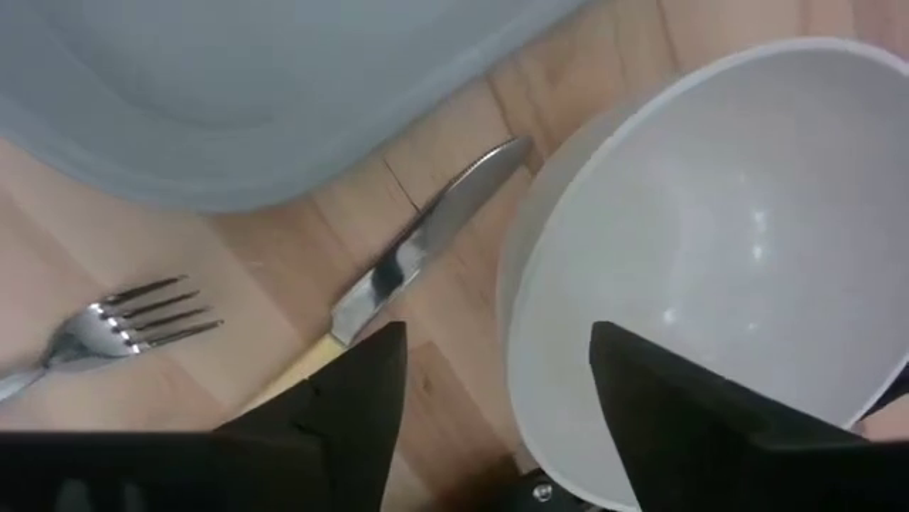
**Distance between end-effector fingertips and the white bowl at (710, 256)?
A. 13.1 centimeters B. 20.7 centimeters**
A.

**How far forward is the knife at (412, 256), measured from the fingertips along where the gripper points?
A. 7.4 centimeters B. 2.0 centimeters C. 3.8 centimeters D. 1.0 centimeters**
A.

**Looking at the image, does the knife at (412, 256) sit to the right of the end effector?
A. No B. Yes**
A.

